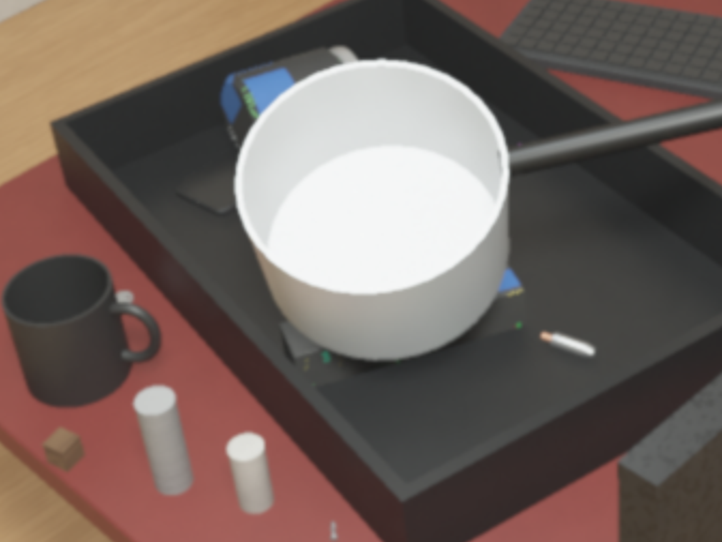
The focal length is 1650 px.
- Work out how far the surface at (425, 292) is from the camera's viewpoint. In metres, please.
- From the lens, the surface at (425, 292) is about 1.18 metres away.
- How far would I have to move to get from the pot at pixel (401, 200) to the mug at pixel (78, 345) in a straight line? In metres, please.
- The distance from the pot at pixel (401, 200) to the mug at pixel (78, 345) is 0.28 metres.
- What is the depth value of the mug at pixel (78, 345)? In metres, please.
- The picture puts the mug at pixel (78, 345) at a depth of 1.29 metres.
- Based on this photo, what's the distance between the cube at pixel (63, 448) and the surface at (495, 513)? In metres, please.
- A straight line from the cube at pixel (63, 448) to the surface at (495, 513) would be 0.34 metres long.
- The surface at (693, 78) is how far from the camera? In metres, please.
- The distance from the camera to the surface at (693, 78) is 1.58 metres.
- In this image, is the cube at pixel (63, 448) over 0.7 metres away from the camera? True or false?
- True
